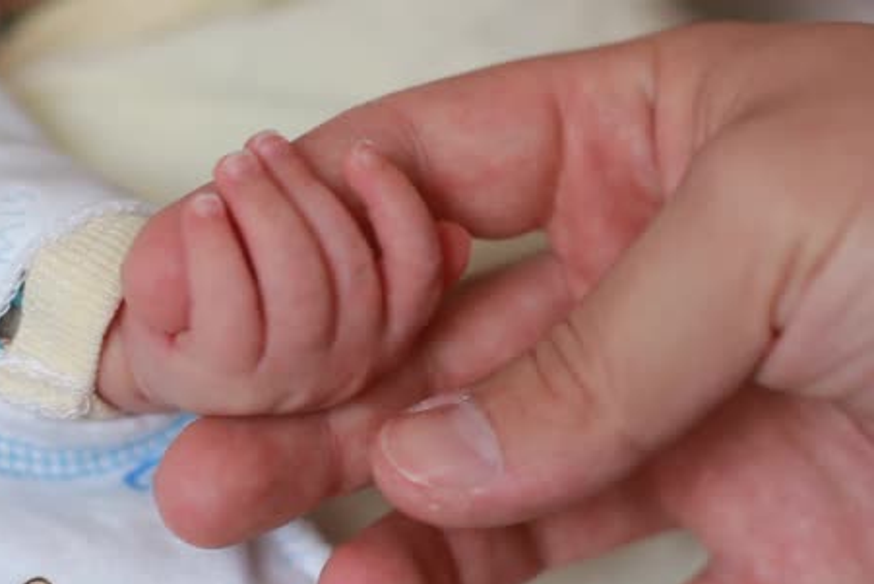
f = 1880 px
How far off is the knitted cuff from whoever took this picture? about 0.286 meters
